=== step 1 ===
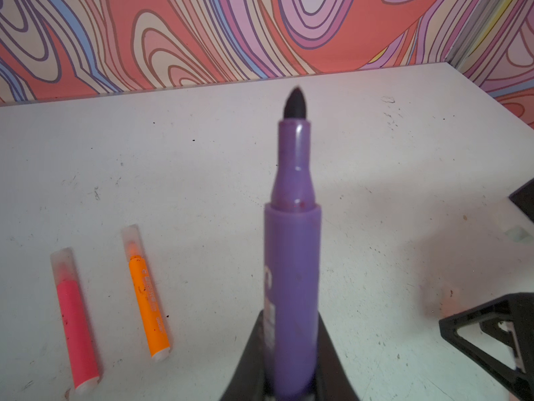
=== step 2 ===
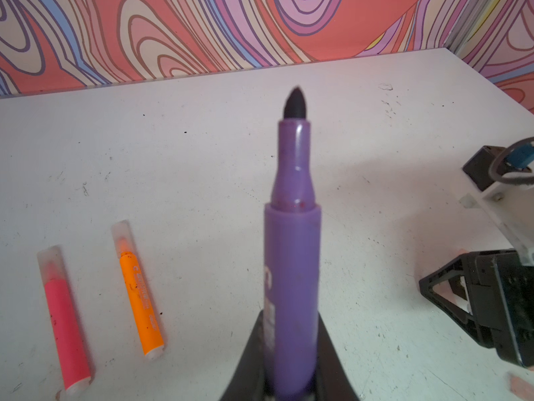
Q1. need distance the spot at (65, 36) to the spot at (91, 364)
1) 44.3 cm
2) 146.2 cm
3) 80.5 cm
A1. 1

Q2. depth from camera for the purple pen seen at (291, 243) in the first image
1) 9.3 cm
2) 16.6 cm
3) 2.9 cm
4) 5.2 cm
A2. 4

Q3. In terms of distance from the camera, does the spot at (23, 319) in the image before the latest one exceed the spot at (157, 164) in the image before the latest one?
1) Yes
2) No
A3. 2

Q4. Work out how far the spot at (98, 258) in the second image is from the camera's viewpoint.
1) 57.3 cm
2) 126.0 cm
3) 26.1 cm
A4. 3

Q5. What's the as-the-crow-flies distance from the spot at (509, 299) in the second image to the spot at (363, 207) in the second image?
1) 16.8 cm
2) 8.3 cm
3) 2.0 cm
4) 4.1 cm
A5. 1

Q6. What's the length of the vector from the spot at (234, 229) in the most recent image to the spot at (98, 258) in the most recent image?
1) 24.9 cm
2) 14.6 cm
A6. 2

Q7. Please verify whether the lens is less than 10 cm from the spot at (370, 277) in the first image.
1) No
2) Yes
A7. 1

